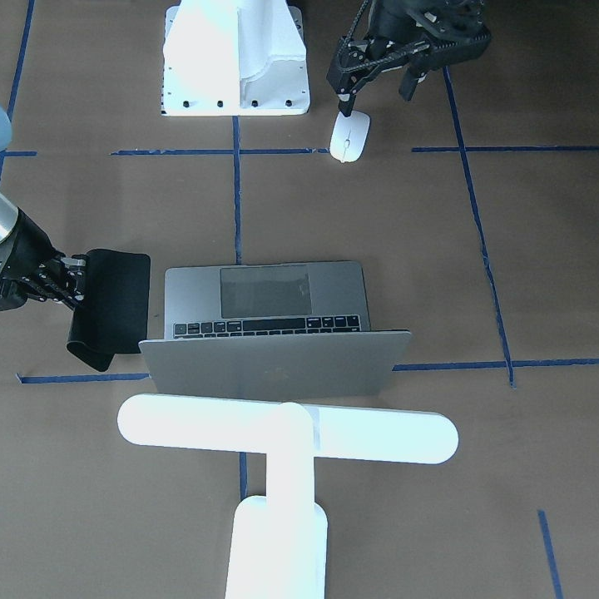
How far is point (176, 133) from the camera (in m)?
1.010
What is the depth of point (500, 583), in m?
0.732
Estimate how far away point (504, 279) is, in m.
0.919
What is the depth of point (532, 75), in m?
1.105
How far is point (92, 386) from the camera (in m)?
0.816
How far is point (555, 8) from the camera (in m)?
1.185
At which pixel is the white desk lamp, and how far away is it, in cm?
(279, 542), 42.1 cm
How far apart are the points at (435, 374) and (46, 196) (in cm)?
67.9
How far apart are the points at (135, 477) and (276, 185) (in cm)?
51.3
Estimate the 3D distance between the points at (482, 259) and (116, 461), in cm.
63.7
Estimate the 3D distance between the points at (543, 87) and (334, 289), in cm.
60.3
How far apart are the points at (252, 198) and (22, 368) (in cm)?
44.2
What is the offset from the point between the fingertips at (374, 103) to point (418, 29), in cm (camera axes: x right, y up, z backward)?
2.5, 3.2, 13.2
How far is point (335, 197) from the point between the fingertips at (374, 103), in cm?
24.3
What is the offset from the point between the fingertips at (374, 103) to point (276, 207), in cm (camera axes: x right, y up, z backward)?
-12.7, -9.7, -21.8
